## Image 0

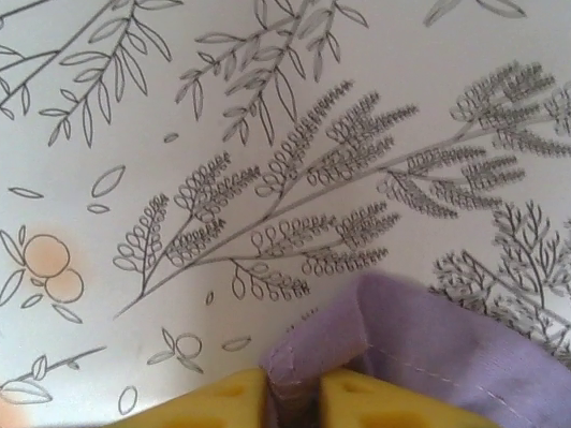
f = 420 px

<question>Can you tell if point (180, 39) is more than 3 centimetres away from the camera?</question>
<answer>Yes</answer>
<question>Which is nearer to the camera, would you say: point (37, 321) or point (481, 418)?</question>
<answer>Point (481, 418)</answer>
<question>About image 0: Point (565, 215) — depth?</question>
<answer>8.6 centimetres</answer>
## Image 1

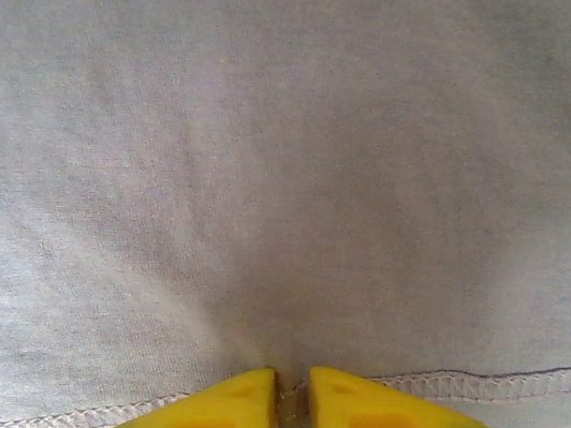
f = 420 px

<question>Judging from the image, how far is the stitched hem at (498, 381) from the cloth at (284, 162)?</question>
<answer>7.1 centimetres</answer>
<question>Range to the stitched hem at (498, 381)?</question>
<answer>9.6 centimetres</answer>
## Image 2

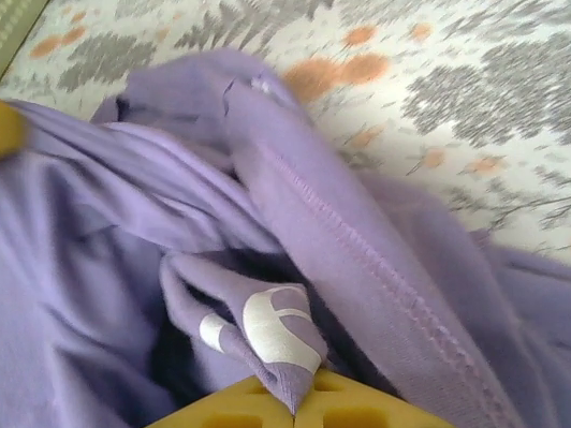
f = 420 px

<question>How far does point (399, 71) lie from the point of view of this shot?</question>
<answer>29.2 centimetres</answer>
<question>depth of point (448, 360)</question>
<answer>10.6 centimetres</answer>
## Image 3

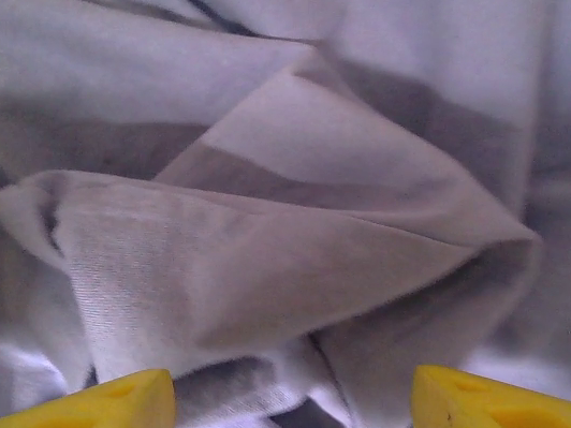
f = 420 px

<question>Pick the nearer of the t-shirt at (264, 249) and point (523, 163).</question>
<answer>The t-shirt at (264, 249)</answer>
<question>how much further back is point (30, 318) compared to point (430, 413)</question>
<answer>4.6 centimetres</answer>
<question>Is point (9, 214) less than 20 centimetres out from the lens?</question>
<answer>Yes</answer>
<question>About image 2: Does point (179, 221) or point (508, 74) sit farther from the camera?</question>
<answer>Point (508, 74)</answer>
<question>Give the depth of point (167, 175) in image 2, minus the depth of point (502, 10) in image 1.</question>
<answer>9.7 centimetres</answer>
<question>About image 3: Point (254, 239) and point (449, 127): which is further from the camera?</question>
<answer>Point (449, 127)</answer>
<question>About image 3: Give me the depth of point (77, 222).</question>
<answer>11.2 centimetres</answer>
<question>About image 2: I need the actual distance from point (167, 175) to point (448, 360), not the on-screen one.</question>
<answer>12.5 centimetres</answer>
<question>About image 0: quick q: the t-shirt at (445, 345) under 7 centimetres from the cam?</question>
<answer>No</answer>
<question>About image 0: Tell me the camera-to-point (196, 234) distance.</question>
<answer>8.9 centimetres</answer>
